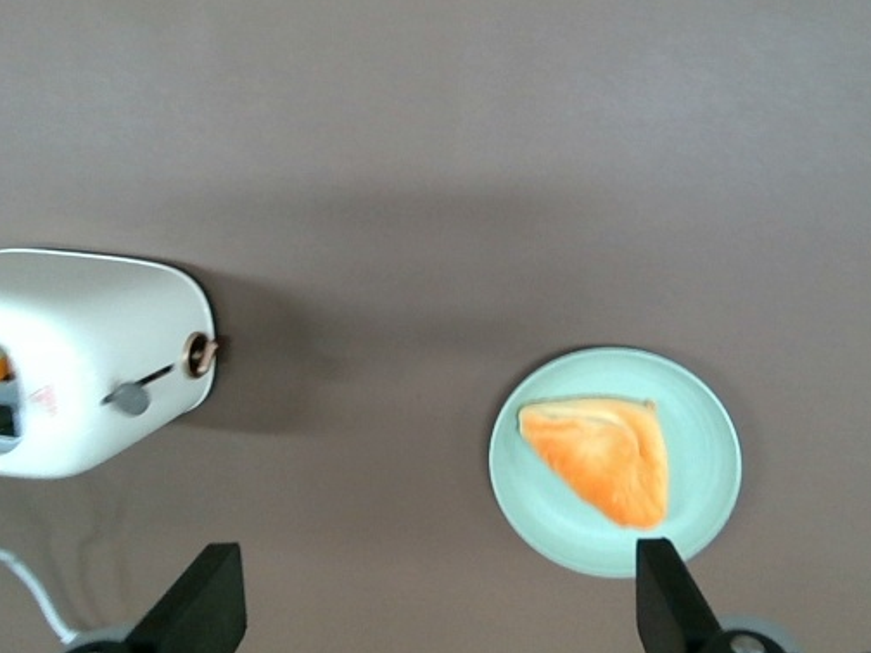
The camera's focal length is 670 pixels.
1. In 3D, how far are the fingertips from the small round dial near [199, 353]?
(A) 13cm
(B) 82cm
(C) 25cm
(D) 45cm
(D)
2. Tell me whether the jaws would still fall short of the toaster button near [130, 398] once pushed 15cm along their axis.
(A) No
(B) Yes
(B)
3. How far to the left or right of where the gripper is pointing is the toaster button near [130, 398]?
(A) 23cm to the right
(B) 23cm to the left
(B)
